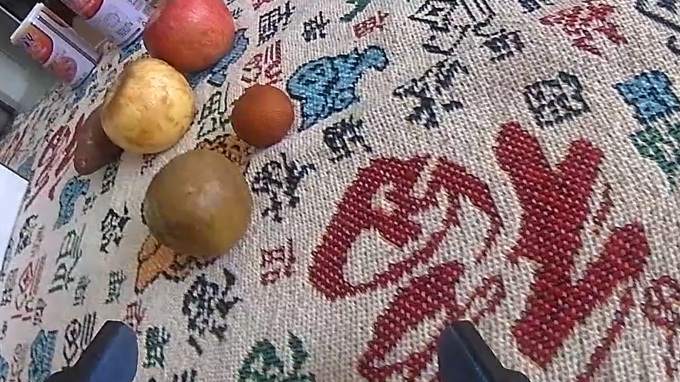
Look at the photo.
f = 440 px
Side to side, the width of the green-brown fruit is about 1.8 in.
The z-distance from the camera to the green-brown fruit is 6.9 in.
